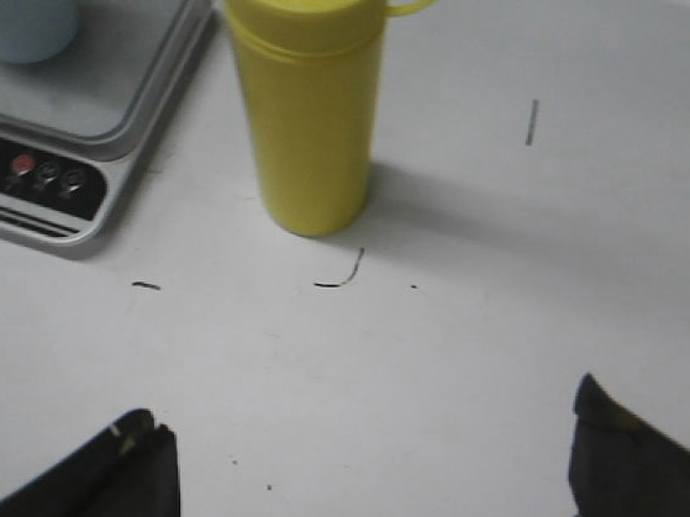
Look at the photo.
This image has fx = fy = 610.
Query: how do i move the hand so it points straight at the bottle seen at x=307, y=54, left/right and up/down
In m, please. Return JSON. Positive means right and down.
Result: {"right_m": -0.022, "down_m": -0.070}
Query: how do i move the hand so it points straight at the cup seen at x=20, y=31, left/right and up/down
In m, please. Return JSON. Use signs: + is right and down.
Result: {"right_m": -0.178, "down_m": -0.081}
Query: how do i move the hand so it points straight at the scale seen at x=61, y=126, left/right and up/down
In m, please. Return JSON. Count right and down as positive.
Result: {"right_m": -0.165, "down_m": -0.033}
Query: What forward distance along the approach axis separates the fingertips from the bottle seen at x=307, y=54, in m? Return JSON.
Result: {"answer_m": 0.139}
